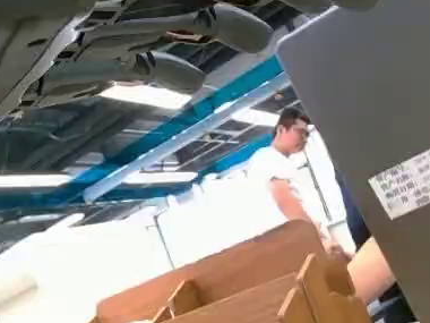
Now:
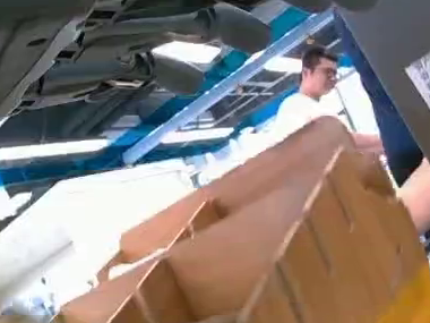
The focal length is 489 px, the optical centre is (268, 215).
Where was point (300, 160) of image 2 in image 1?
[274, 254]
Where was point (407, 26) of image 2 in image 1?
[372, 146]
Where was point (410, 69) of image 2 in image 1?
[372, 180]
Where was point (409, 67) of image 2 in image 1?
[371, 179]
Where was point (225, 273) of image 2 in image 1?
out of view
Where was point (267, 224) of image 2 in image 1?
[244, 315]
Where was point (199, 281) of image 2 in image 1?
out of view
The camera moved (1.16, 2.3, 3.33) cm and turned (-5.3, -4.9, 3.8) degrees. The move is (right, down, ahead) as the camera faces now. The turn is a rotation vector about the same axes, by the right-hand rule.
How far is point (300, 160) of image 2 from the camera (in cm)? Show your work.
In image 1: (274, 254)
Lens distortion: small
Corrected for the turn = (274, 254) rotated by (5.3, 4.9, -3.8) degrees = (317, 207)
Disparity in y = 207 − 160 = 47 px
Pixels from centre = 207 − 215 = -8 px
Depth = (focal length × move down − pixels from centre × move ahead) / disparity = (489 × 2.3 − (-8) × 3.33) / 47 = (1124.7 − (-26.64)) / 47 = 1151.34 / 47 = 24.5 cm
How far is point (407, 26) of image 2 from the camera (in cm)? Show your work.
In image 1: (372, 146)
Lens distortion: small
Corrected for the turn = (372, 146) rotated by (5.3, 4.9, -3.8) degrees = (412, 89)
Disparity in y = 89 − 26 = 63 px
Pixels from centre = 89 − 215 = -126 px
Depth = (focal length × move down − pixels from centre × move ahead) / disparity = (489 × 2.3 − (-126) × 3.33) / 63 = (1124.7 − (-419.58)) / 63 = 1544.28 / 63 = 24.5 cm
